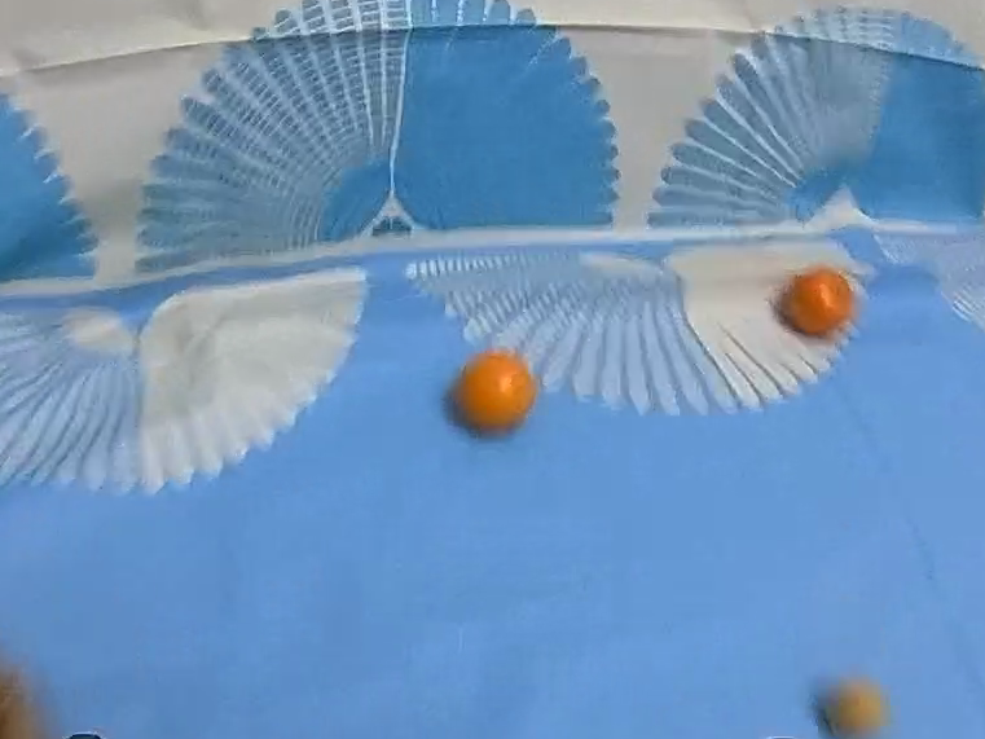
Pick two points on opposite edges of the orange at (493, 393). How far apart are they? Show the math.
Actual span ≈ 4.0 cm
Endpoints: (471, 427), (518, 356)
Span in pixels = √((518 - 471)² + (427 - 356)²) = 85 px
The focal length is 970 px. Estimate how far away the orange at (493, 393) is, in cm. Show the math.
Distance from the camera = focal length × actual span / span in pixels = 970 × 4.0 / 85 = 45.6 cm
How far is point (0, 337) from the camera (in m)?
0.497
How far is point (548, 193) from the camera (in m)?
0.528
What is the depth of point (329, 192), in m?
0.500
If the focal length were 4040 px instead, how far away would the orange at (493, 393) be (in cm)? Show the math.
Distance from the camera = focal length × actual span / span in pixels = 4040 × 4.0 / 85 = 190.1 cm
